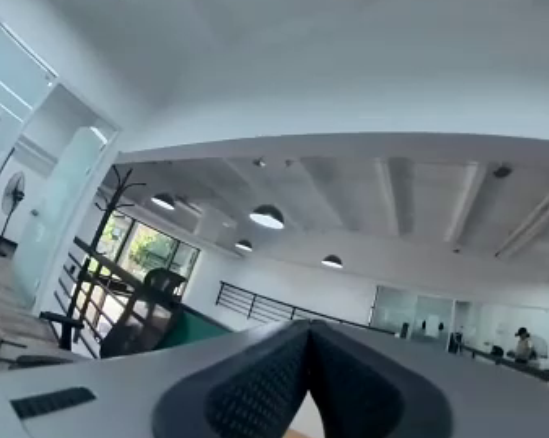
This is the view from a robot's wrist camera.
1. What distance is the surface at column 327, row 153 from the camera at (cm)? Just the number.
146.0
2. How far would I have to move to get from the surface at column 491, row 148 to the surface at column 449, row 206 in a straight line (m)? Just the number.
3.947
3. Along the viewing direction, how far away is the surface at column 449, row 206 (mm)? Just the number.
4053
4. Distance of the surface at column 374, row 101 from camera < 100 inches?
yes
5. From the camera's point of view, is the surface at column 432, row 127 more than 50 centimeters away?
yes
